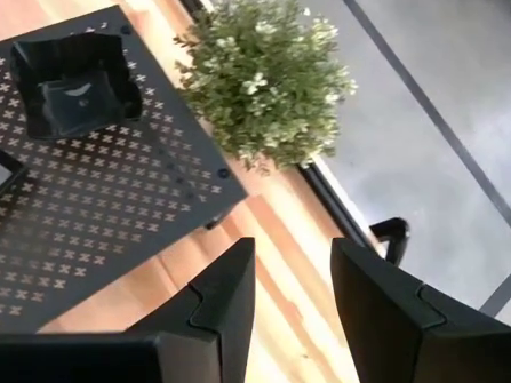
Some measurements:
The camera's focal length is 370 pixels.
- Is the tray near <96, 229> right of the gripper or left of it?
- For the tray near <96, 229>, it's left.
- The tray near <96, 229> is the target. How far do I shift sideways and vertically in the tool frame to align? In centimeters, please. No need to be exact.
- To line the gripper up with the tray near <96, 229> in its own frame, it should move 14 centimeters left and 8 centimeters down.
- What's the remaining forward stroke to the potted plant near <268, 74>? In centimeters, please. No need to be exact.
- Close to 27 centimeters.
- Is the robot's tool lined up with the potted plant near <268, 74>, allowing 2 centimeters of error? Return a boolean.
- False
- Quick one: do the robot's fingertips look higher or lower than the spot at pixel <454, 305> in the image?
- In the image, the robot's fingertips appear higher than the spot at pixel <454, 305>.
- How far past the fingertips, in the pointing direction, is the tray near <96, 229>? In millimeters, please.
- The tray near <96, 229> is 169 millimeters ahead.
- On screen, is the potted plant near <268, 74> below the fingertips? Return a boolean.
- False.
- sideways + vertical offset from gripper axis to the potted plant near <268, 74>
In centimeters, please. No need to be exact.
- The gripper should go 1 centimeter left and 3 centimeters up.
